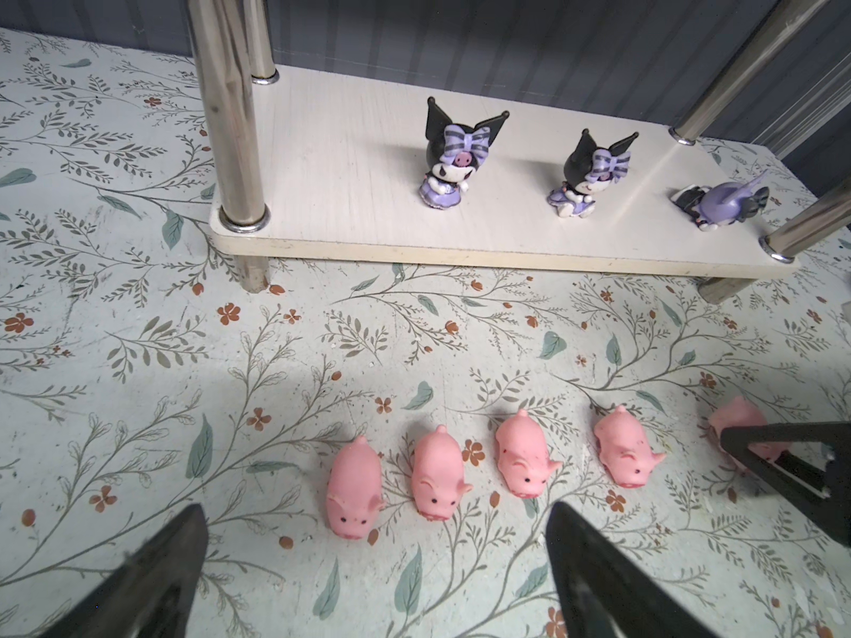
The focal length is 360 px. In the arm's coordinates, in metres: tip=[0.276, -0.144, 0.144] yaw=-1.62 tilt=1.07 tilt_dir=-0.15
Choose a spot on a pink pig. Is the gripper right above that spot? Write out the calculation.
Pink pig: at (437, 484)
Going straight down, the gripper lands at: (331, 556)
Offset right in the image ~ 0.057 m
Offset up in the image ~ 0.032 m
Image right, in the arm's axes = (cos(yaw), sin(yaw)) = (cos(-1.62), sin(-1.62)) = (-0.049, -0.999)
Image up, in the arm's axes = (-sin(yaw), cos(yaw)) = (0.999, -0.049)
Move = offset right * image right + offset up * image up = 0.057 * (-0.049, -0.999) + 0.032 * (0.999, -0.049) = (0.029, -0.059) m
New position = tip + move = (0.276, -0.144) + (0.029, -0.059) = (0.305, -0.203) m
Length of the move = sqrt(0.029**2 + (-0.059)**2) = 0.066 m
Lined up (within 0.02 m)? 0.066 >= 0.02, so no
